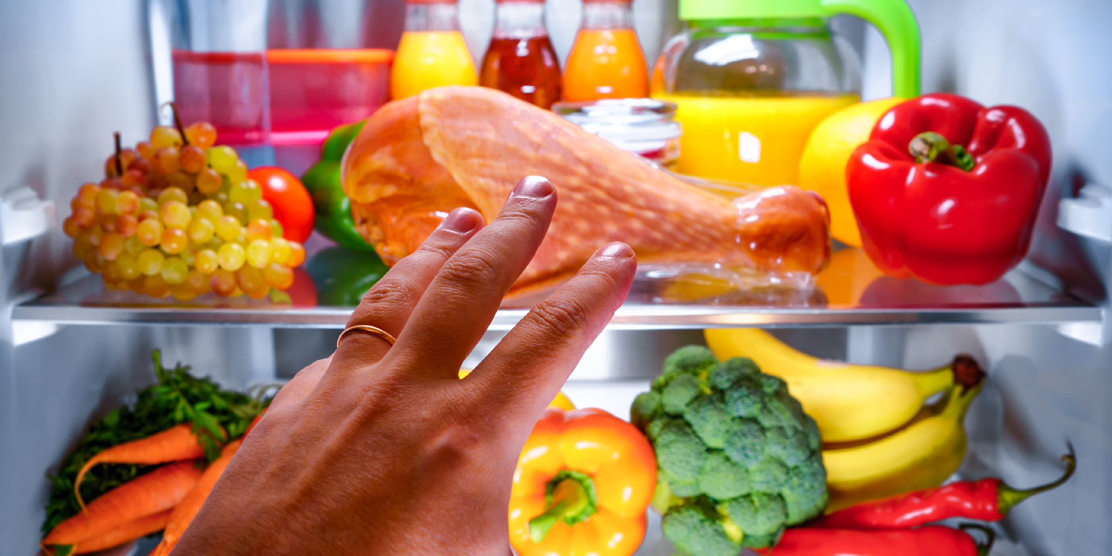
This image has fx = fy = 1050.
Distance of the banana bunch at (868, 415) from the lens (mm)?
569 millimetres.
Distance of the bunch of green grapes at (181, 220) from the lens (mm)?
482 millimetres.
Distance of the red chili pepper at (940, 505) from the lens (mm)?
535 millimetres.
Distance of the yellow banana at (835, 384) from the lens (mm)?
583 millimetres.
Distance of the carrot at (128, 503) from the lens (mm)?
539 millimetres.
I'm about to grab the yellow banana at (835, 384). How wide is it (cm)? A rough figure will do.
4 centimetres.
